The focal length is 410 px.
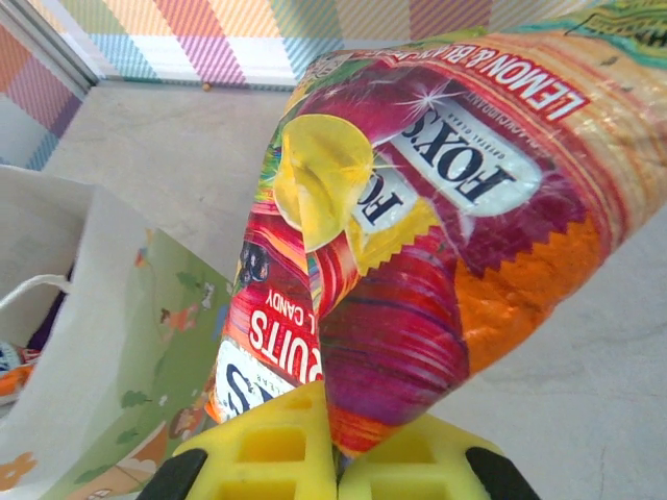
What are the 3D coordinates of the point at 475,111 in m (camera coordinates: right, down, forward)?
(0.028, -0.026, 0.077)

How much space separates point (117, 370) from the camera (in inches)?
10.52

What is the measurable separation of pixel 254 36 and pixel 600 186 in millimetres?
593

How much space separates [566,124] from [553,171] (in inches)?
0.46

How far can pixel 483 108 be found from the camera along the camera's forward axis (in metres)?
0.08

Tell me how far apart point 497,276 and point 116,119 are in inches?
29.76

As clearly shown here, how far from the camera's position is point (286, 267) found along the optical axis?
11.0 centimetres

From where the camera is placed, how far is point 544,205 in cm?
6.2

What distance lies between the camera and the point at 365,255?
70 millimetres

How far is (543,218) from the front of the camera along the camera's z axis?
0.06m

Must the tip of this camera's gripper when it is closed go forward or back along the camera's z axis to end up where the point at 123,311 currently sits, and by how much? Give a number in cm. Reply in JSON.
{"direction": "forward", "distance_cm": 17.1}

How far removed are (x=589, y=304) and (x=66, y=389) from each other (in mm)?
449

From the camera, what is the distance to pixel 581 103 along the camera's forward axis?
0.237 ft

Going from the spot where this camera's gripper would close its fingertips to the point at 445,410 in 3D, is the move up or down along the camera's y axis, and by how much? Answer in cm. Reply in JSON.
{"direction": "down", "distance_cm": 12.1}

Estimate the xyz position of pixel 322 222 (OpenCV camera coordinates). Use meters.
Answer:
(-0.001, -0.006, 0.080)

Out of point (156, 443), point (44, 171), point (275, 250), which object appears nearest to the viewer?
point (275, 250)

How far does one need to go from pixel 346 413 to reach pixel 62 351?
0.721 ft

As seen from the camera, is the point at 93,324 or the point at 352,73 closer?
the point at 352,73

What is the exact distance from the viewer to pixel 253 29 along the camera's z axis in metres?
0.55

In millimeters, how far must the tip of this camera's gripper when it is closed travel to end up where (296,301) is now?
29

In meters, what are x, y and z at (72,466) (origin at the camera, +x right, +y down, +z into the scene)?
(-0.161, 0.135, 0.255)

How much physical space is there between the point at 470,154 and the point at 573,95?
23 mm

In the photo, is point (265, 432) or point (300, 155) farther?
point (300, 155)

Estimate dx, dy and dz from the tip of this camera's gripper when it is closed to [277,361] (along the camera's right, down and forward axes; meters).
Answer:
(-0.016, -0.004, 0.022)

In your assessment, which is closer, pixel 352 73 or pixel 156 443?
pixel 352 73

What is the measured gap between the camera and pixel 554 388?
1.267 ft

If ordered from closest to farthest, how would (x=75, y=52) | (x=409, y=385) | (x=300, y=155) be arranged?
(x=409, y=385) → (x=300, y=155) → (x=75, y=52)
